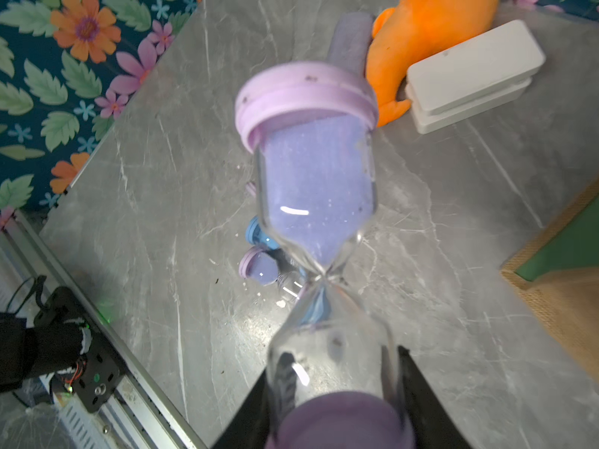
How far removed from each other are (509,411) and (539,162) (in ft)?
0.876

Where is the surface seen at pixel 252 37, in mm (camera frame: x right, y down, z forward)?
(-85, -328, 479)

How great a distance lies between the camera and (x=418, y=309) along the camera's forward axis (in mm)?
291

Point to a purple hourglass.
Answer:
[315, 187]

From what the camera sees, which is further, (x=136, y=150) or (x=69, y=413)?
(x=136, y=150)

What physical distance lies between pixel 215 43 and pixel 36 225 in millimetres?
486

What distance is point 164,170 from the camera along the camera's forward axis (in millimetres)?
481

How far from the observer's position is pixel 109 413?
0.404 meters

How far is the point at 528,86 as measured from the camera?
0.294 metres

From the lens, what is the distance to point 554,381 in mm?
233

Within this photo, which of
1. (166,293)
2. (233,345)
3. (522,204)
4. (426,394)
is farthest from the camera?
(166,293)

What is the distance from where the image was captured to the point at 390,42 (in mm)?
308

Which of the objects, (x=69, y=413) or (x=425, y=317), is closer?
(x=425, y=317)

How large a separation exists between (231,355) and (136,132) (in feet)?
1.428

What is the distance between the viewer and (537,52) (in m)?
0.248

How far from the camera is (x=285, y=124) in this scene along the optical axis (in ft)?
0.250

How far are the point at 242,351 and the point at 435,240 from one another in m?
0.291

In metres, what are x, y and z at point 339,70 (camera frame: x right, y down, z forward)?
(0.012, -0.042, 0.071)
